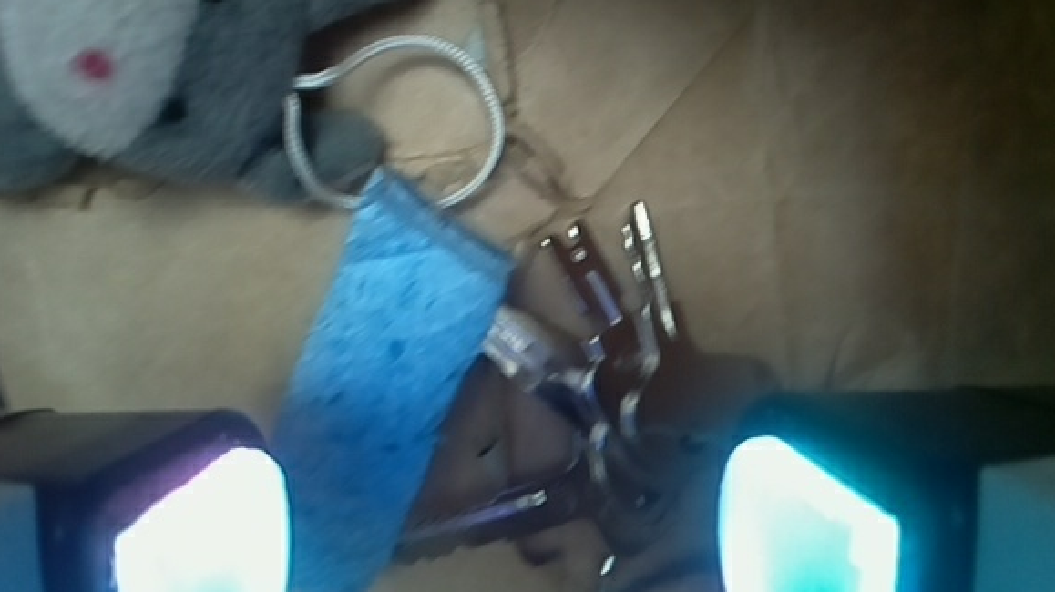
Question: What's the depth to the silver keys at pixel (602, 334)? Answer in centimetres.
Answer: 11.8 cm

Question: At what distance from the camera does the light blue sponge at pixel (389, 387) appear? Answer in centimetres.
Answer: 9.5 cm

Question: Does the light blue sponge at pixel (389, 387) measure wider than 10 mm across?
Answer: yes

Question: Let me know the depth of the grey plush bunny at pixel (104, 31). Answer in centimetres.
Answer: 7.1 cm

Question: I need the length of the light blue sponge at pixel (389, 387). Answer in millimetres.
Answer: 68 mm

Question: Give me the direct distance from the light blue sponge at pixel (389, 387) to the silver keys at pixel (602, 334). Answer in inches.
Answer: 1.8 in

